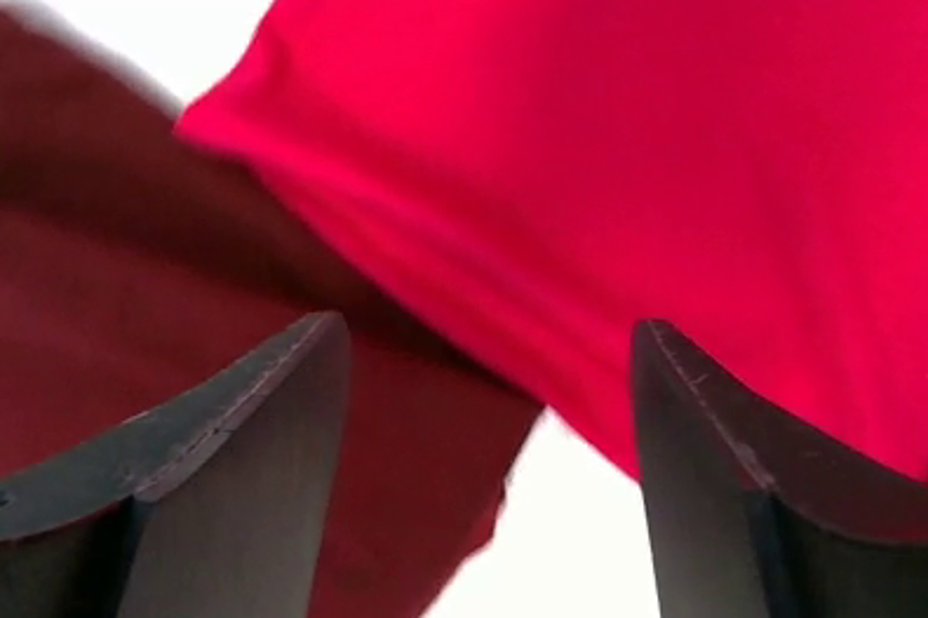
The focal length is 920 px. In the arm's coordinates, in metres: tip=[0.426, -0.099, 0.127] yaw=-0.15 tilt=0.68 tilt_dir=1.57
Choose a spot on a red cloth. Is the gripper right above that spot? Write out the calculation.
Red cloth: at (804, 8)
Where the gripper would land: (548, 216)
Offset right in the image ≈ 0.063 m
Offset up in the image ≈ 0.055 m
Image right, in the arm's axes = (cos(yaw), sin(yaw)) = (cos(-0.15), sin(-0.15)) = (0.989, -0.149)
Image up, in the arm's axes = (-sin(yaw), cos(yaw)) = (0.149, 0.989)
Move = offset right × image right + offset up × image up = 0.063 × (0.989, -0.149) + 0.055 × (0.149, 0.989) = (0.071, 0.045) m
Goal = tip + move = (0.426, -0.099) + (0.071, 0.045) = (0.497, -0.054) m
Distance to move = √(0.071² + 0.045²) = 0.084 m
Lined up (within 0.02 m)? 0.084 ≥ 0.02, so no
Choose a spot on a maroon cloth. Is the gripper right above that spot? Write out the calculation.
Maroon cloth: at (17, 266)
Where the gripper would land: (548, 216)
Offset right in the image ≈ -0.125 m
Offset up in the image ≈ -0.006 m
Image right, in the arm's axes = (cos(yaw), sin(yaw)) = (cos(-0.15), sin(-0.15)) = (0.989, -0.149)
Image up, in the arm's axes = (-sin(yaw), cos(yaw)) = (0.149, 0.989)
Move = offset right × image right + offset up × image up = -0.125 × (0.989, -0.149) + (-0.006) × (0.149, 0.989) = (-0.125, 0.013) m
Goal = tip + move = (0.426, -0.099) + (-0.125, 0.013) = (0.301, -0.086) m
Distance to move = √((-0.125)² + 0.013²) = 0.126 m
Lined up (within 0.02 m)? 0.126 ≥ 0.02, so no
